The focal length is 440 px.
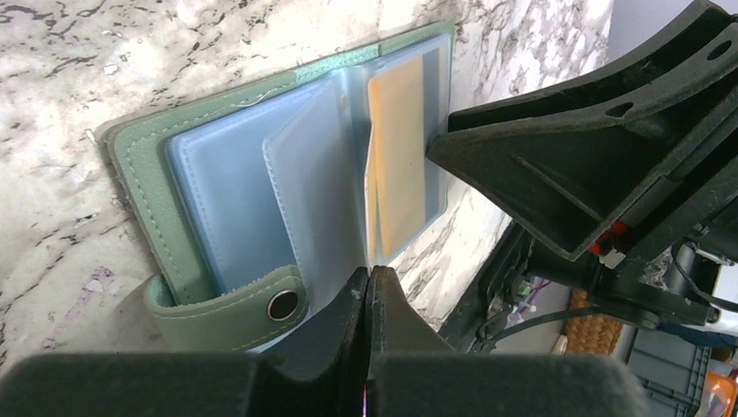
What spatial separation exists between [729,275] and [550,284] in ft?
0.686

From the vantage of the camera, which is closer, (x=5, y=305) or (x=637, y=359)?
(x=5, y=305)

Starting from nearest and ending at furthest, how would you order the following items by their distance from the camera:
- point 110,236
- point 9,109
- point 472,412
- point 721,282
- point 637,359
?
point 472,412, point 9,109, point 110,236, point 721,282, point 637,359

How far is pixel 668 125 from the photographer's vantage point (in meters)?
0.151

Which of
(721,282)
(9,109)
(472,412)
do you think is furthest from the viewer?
(721,282)

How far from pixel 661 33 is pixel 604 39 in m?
0.366

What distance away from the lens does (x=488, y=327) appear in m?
0.373

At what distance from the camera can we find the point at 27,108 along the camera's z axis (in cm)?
9.3

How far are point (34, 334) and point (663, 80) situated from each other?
204 mm

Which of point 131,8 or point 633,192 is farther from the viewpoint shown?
point 633,192

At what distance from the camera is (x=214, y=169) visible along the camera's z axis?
122mm

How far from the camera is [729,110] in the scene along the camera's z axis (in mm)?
137

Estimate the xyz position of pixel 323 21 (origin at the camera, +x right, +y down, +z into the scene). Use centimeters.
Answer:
(-1.5, -6.3, 15.1)

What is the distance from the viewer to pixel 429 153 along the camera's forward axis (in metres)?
0.205

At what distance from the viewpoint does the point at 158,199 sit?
11.6cm

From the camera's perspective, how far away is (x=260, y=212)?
0.451 feet

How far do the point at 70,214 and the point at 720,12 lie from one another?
224 millimetres

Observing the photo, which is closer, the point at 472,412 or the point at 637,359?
the point at 472,412

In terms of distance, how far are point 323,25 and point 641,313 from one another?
325 millimetres

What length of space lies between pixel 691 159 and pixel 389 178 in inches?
4.42

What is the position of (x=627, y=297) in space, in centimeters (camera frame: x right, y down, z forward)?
(20.0, 6.9, 32.9)

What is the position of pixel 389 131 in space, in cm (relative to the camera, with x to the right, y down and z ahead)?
(0.8, -3.1, 17.9)

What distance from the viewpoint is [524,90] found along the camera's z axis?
0.324 meters
